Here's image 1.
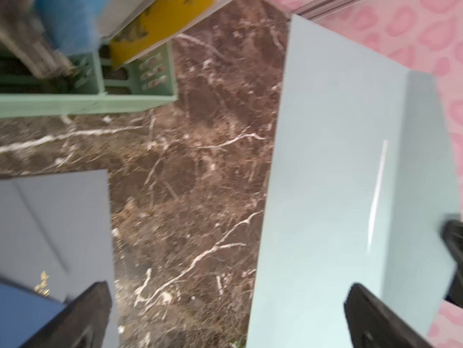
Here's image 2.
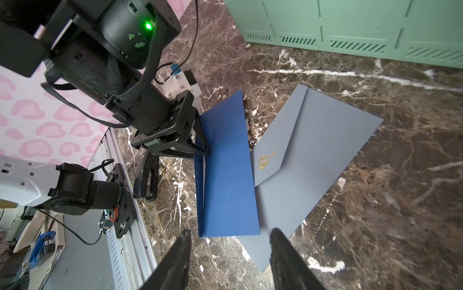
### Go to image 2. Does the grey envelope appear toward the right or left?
right

